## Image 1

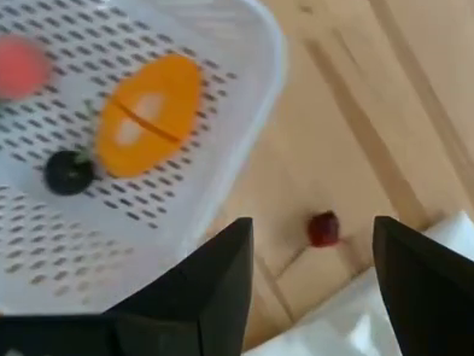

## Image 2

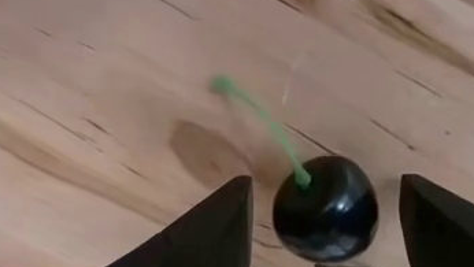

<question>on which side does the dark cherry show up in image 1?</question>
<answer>left</answer>
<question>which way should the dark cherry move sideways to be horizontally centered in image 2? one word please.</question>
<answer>left</answer>
